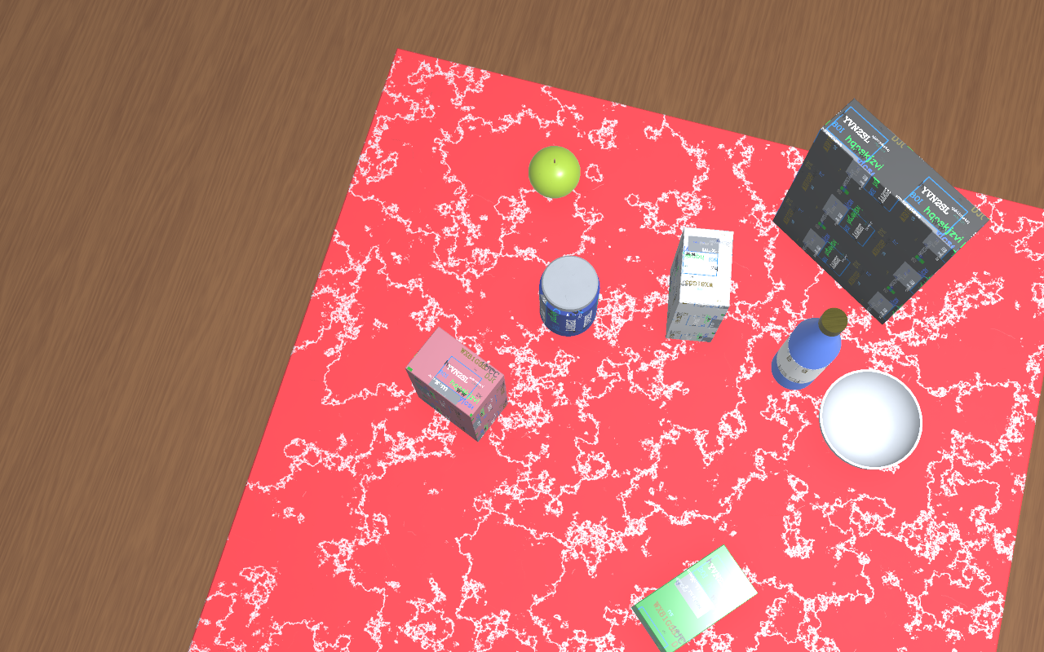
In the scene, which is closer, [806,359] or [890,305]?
[806,359]

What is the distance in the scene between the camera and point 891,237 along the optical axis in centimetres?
139.9

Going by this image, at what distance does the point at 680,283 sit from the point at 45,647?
1.664 meters

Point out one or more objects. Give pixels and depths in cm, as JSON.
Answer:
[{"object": "bottle", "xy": [809, 350], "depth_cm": 141.8}, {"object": "box", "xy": [874, 212], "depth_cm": 138.7}]

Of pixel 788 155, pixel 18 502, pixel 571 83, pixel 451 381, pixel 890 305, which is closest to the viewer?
pixel 451 381

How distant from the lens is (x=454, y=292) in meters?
1.613

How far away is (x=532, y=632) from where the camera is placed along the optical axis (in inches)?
58.65

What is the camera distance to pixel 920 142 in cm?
266.8

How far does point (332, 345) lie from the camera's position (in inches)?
62.83

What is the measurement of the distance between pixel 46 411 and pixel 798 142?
1.751 meters

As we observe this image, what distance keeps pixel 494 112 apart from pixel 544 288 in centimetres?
33.6

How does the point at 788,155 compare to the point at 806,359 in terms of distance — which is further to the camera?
the point at 788,155

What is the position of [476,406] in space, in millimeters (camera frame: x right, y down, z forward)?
(-53, 95, 1399)

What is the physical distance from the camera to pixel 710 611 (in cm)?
142.7

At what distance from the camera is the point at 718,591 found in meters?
1.434

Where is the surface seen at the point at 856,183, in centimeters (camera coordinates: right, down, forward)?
(38.8, -16.5, 137.2)

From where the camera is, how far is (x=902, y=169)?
133.4 cm

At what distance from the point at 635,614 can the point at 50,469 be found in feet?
5.001
